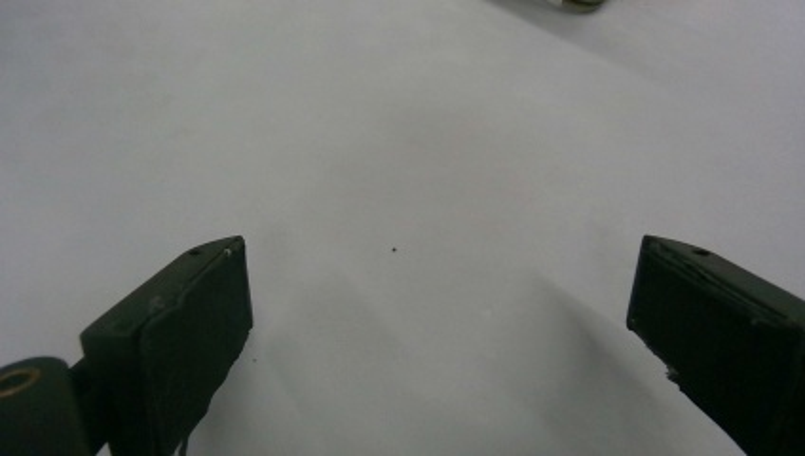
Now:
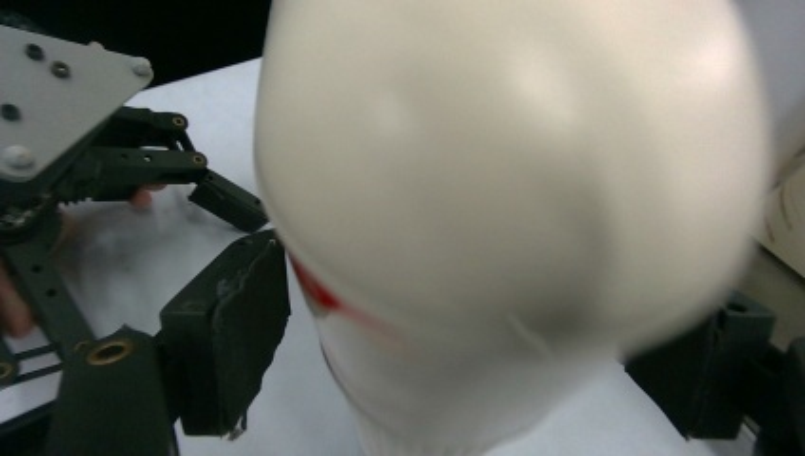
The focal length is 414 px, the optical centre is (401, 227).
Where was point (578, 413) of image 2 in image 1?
out of view
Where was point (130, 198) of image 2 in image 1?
out of view
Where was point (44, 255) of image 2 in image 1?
moved
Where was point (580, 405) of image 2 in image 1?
out of view
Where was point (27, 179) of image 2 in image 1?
out of view
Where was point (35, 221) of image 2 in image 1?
out of view
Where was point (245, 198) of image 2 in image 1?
out of view
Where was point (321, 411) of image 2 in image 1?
out of view
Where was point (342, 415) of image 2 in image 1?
out of view
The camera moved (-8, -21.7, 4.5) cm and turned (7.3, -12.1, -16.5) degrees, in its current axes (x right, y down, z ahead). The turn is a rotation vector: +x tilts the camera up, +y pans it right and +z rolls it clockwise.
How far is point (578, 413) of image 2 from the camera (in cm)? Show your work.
Match in image 1: out of view, so can't triangulate
Depth by eye ≈ 18.5 cm
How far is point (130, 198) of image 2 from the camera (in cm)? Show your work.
Match in image 1: out of view, so can't triangulate
Depth by eye ≈ 21.8 cm
